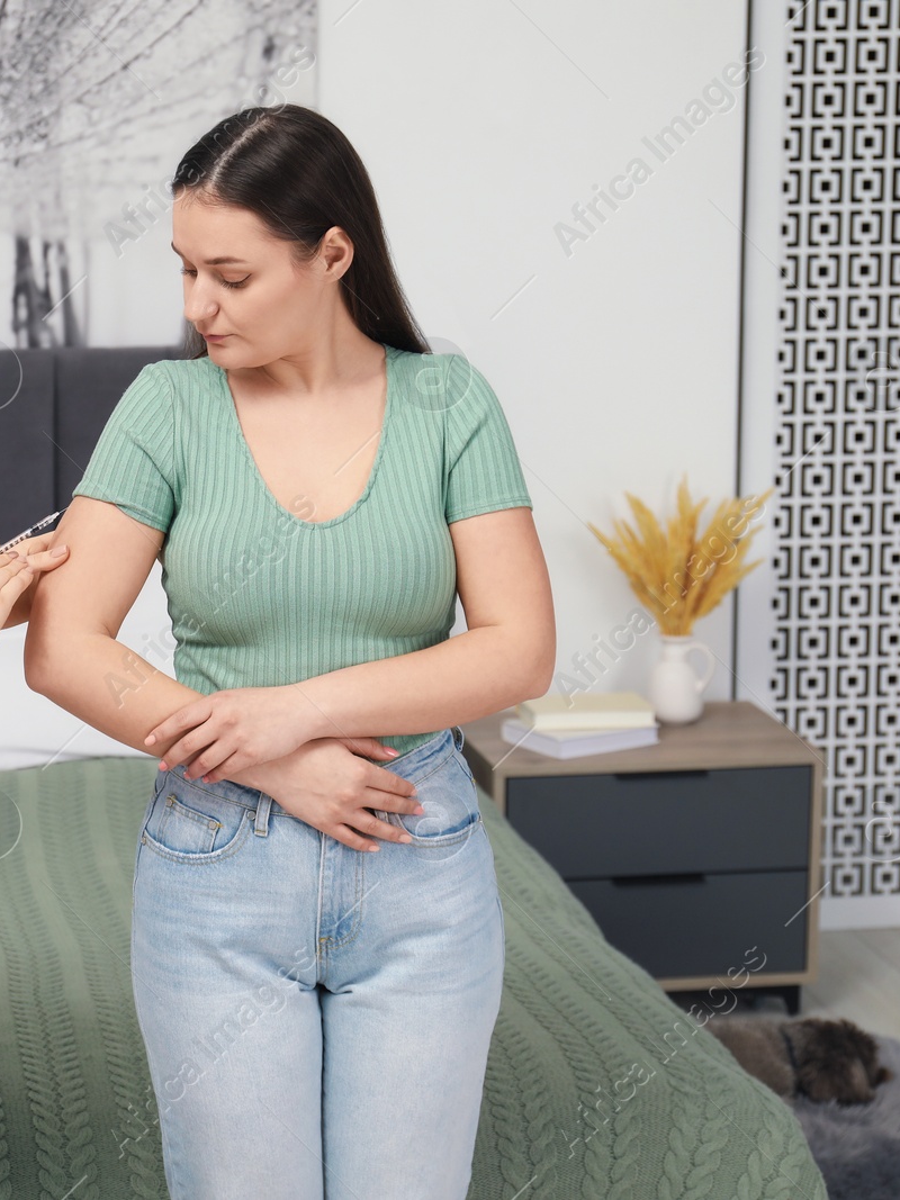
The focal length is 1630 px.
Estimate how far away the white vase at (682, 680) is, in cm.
336.1
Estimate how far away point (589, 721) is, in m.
3.225
